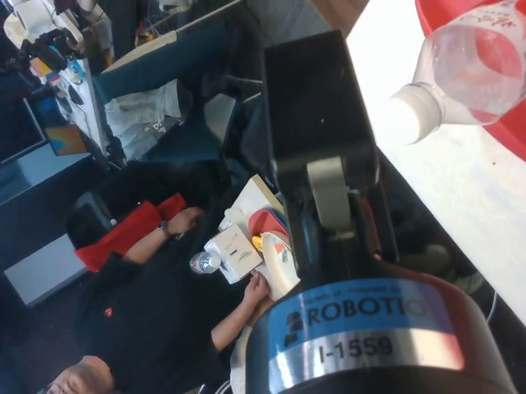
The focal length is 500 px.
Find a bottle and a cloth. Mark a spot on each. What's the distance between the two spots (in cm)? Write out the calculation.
Bottle: at (468, 81), depth ≈ 30.8 cm
Cloth: at (141, 222), depth ≈ 235.9 cm
Offset in the image plane ≈ 72.0 cm
Depth offset = 235.9 - 30.8 = 205.1 cm
Total distance = sqrt(offset in the image plane^2 + depth offset^2) = sqrt(72.0^2 + 205.1^2) = 217.4 cm
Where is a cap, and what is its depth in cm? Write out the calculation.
Position in the image: (412, 115)
Opposite edges: (389, 98), (419, 138)
Apparent size = sqrt((419 - 389)^2 + (138 - 98)^2) = 50 px
Real size ≈ 3.1 cm
Distance from the camera = focal length * real size / apparent size = 500 * 3.1 / 50 = 31.0 cm
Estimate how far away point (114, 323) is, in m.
1.758
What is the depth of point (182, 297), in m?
1.747
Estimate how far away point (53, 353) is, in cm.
468.1
